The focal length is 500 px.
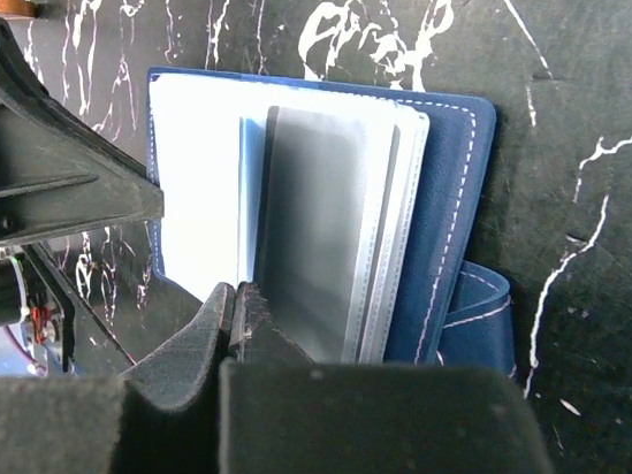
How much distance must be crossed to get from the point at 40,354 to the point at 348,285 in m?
0.419

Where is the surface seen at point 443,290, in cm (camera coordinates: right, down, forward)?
(3.3, 1.4, 13.4)

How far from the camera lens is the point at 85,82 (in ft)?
0.988

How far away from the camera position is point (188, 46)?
21.6cm

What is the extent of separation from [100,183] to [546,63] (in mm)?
181

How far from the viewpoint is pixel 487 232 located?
5.22 inches

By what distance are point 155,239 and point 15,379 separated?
0.742ft

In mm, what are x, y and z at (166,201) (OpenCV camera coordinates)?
(-69, -16, 224)

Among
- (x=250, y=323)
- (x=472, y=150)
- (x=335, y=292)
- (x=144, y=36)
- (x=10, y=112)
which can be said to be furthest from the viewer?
(x=144, y=36)

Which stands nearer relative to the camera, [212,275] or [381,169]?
[381,169]

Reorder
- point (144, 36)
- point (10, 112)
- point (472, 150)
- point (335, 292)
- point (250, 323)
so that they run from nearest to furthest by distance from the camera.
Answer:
point (250, 323), point (472, 150), point (335, 292), point (10, 112), point (144, 36)

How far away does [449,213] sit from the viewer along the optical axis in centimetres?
13.2

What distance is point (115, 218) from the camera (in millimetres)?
224

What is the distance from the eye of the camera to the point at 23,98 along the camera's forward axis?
202 mm

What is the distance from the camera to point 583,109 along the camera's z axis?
114 mm

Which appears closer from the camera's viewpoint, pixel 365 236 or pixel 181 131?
pixel 365 236

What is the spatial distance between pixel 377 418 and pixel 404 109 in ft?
0.349

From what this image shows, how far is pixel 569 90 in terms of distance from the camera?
115 mm

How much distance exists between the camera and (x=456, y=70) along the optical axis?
0.132m

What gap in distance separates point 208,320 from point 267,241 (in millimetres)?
70

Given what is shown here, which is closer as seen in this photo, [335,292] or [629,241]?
[629,241]

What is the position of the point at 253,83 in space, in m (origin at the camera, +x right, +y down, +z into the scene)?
(-0.022, -0.054, 0.175)
